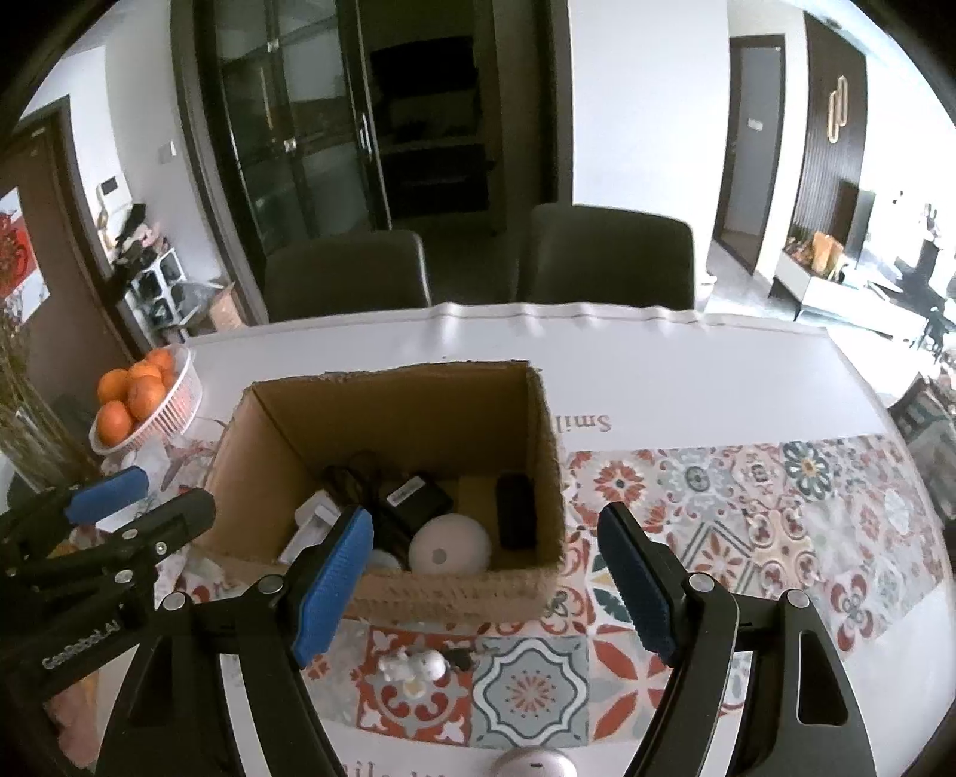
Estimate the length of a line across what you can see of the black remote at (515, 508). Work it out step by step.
Actual size ≈ 7.2 cm
Endpoints: (513, 472), (519, 551)
Size in pixels = √((519 - 513)² + (551 - 472)²) = 79 px
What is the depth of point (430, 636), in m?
0.263
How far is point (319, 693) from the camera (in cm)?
22.2
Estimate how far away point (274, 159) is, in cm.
110.0
